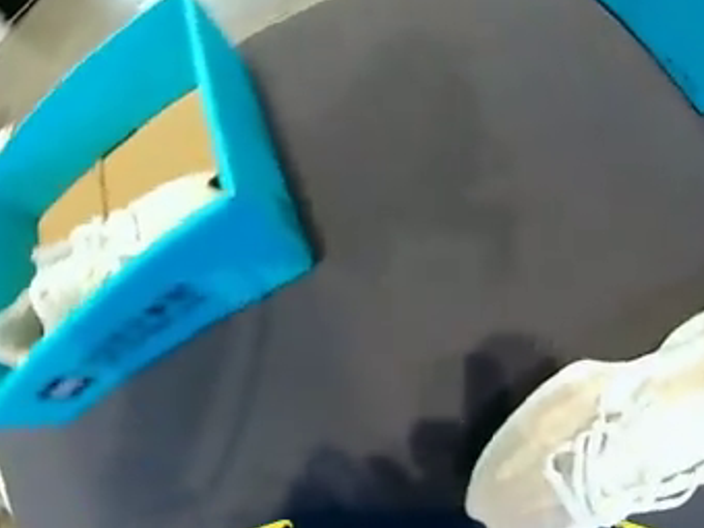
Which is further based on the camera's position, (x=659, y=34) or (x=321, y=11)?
(x=321, y=11)

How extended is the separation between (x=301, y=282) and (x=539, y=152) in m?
0.235

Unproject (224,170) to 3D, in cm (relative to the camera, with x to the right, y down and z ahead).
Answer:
(-7.7, -5.8, 25.3)

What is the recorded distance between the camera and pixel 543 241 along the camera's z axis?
33.1 cm

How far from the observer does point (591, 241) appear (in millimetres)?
321

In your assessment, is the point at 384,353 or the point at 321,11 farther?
the point at 321,11

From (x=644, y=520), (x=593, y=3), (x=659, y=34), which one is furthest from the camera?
(x=593, y=3)

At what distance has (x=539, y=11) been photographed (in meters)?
0.408

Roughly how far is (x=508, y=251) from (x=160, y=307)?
275 millimetres

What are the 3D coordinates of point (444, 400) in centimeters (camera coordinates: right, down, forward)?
(6.9, 10.4, 31.6)

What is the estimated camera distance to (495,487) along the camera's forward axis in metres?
0.238

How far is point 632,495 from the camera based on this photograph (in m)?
0.189

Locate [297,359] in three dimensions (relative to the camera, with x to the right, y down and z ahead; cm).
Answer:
(-4.7, 7.7, 35.7)

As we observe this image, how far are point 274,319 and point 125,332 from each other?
130mm

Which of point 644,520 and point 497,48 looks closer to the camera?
point 644,520

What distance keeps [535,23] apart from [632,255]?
0.924ft

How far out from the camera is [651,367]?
0.223 meters

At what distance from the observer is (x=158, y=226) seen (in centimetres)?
34.4

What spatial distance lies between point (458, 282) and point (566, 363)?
4.18 inches

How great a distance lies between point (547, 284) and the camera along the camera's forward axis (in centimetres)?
32.0

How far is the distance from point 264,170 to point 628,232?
30.1 centimetres

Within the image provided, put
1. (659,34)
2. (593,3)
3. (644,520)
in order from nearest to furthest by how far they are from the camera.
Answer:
(644,520) → (659,34) → (593,3)

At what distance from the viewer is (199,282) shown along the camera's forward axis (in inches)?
12.18
